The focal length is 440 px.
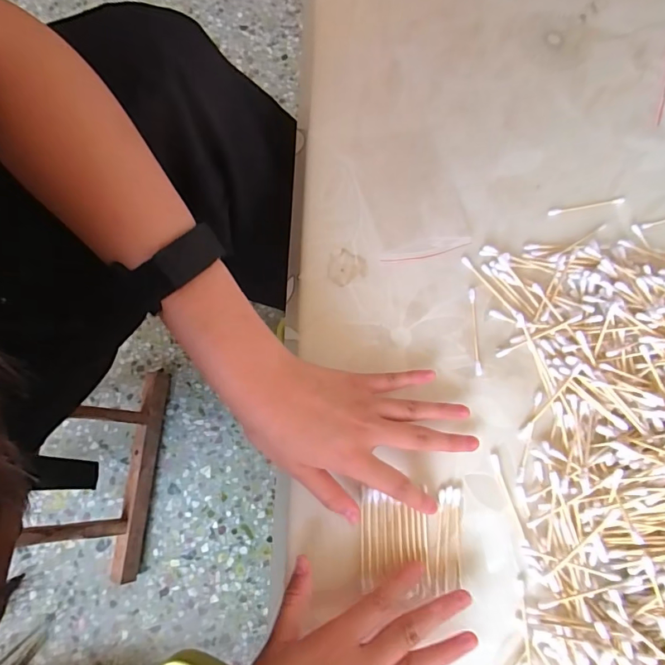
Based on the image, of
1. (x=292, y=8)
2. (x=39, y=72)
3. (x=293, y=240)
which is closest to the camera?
(x=39, y=72)

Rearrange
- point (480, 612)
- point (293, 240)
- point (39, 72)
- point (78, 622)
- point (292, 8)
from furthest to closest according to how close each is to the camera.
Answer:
point (292, 8)
point (78, 622)
point (293, 240)
point (480, 612)
point (39, 72)

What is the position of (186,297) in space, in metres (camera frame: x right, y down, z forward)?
(-0.081, -0.019, 0.242)

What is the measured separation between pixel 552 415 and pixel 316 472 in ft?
0.597

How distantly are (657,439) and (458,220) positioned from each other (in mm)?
215

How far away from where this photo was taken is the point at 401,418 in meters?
0.301

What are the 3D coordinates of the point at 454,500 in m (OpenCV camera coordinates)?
(0.086, 0.119, 0.311)

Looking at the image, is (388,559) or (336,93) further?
(336,93)

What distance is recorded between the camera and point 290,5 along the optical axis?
3.151 feet

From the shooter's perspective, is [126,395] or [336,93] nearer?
[336,93]

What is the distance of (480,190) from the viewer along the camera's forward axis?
374mm

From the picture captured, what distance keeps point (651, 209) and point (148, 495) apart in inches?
28.27

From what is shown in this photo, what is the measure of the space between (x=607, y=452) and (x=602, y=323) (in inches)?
3.77

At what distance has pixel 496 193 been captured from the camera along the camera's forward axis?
0.375 m

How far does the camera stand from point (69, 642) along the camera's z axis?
0.629 m

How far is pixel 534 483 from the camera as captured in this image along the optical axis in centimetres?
31.8

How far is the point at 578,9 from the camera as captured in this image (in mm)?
424

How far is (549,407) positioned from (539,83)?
299 millimetres

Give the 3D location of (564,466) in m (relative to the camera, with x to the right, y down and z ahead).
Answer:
(0.166, 0.095, 0.313)

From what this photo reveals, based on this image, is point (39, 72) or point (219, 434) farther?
point (219, 434)

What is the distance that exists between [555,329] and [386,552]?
0.681ft

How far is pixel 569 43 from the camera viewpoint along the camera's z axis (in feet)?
1.372

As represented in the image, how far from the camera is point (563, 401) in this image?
1.071 ft
